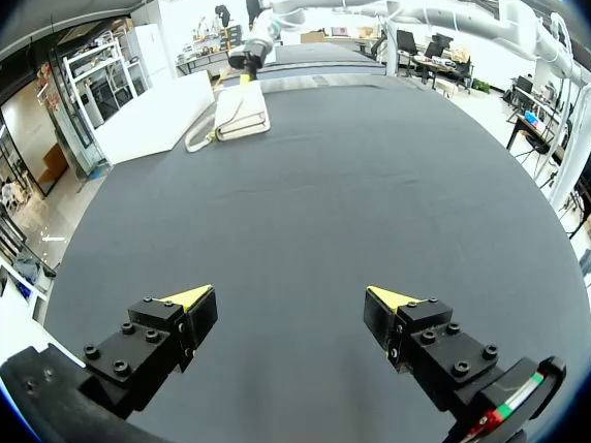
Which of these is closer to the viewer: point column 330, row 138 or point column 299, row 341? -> point column 299, row 341
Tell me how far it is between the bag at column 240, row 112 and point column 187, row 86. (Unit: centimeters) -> around 28.7 cm
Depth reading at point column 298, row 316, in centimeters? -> around 23.9 cm
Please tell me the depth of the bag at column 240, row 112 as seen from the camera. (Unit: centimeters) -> around 48.2 cm
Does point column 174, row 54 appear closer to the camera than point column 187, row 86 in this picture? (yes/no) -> no
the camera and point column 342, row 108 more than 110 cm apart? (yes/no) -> no
